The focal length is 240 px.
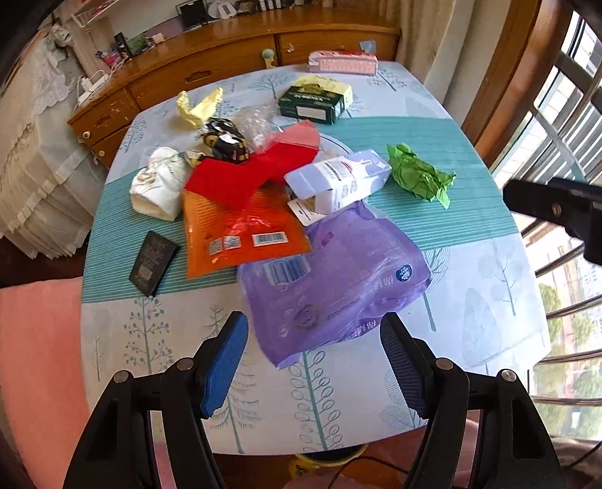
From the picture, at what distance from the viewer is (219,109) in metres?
0.380

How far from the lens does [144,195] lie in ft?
0.781

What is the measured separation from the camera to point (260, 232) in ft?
0.705

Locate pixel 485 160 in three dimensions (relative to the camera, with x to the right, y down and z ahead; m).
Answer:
(0.553, -0.267, 0.538)

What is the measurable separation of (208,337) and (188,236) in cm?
10.4

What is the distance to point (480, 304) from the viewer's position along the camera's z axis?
0.205 meters

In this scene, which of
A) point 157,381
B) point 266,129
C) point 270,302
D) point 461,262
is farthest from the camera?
point 266,129

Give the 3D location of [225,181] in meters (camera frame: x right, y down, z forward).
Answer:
(-0.074, -0.062, 0.220)

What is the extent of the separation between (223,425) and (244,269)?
0.165 m

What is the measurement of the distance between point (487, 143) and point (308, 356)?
70.0 centimetres

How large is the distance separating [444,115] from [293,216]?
1.145ft

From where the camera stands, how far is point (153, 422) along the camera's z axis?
0.597 ft

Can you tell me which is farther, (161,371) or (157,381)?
(161,371)

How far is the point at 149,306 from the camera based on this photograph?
242 mm

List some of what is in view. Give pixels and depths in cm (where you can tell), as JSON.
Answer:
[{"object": "dark green box", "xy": [314, 101], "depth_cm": 30.8}, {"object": "table", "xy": [497, 270], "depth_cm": 21.6}, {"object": "purple plastic bag", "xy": [334, 278], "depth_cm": 16.3}, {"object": "pink chair", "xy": [38, 359]}, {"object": "orange wrapper", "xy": [245, 235], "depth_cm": 20.9}, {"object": "pink tissue box", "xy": [342, 62], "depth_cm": 37.5}]

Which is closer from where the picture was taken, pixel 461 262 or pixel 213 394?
pixel 213 394

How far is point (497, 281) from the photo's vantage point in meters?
0.211

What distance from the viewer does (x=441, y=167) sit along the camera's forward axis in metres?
0.282
